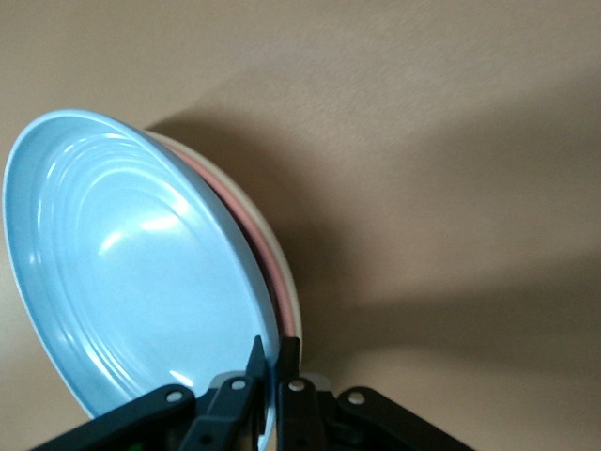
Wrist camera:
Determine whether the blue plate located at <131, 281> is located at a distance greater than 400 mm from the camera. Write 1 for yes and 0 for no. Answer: 0
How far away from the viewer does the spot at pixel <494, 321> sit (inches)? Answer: approximately 6.5 in
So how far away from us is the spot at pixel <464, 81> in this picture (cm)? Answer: approximately 14.6 cm
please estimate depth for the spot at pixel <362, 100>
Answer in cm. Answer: approximately 16.5 cm
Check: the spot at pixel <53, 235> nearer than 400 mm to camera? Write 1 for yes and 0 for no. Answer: 1
